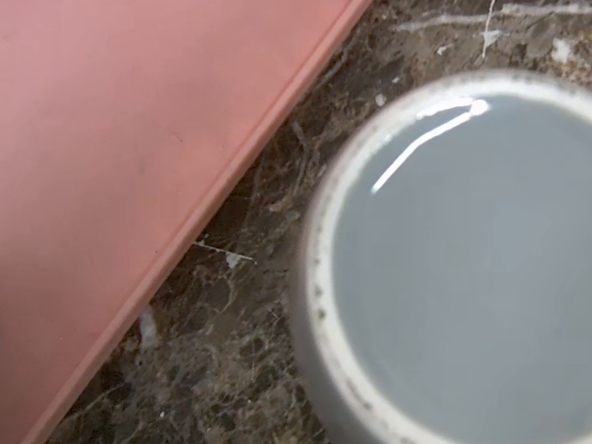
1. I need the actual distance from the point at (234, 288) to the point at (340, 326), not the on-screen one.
~0.117 meters.
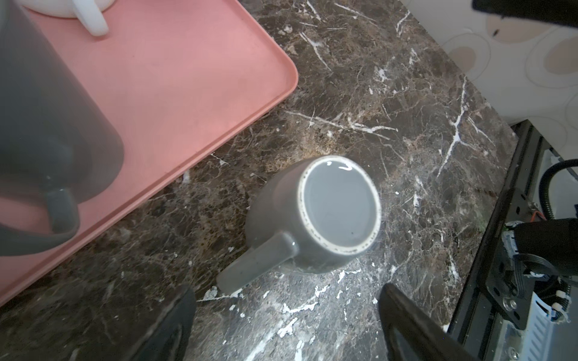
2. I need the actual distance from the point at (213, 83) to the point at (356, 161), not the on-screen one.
~0.189 meters.
